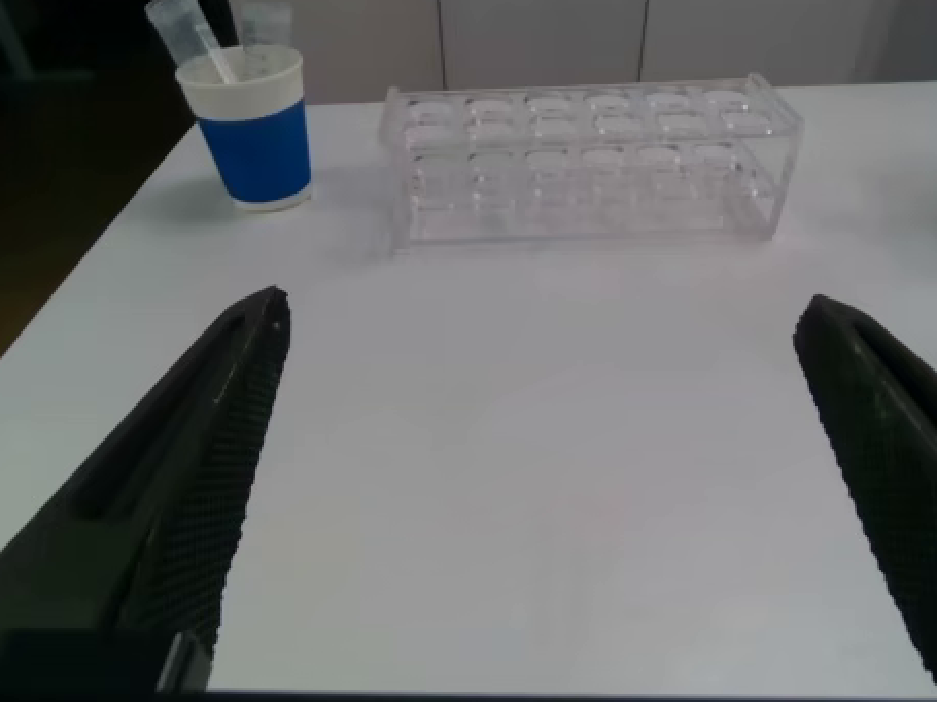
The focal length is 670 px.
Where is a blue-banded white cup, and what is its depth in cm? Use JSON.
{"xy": [248, 112], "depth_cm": 40.6}
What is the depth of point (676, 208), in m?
0.408
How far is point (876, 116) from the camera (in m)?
0.536
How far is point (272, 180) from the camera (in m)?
0.442
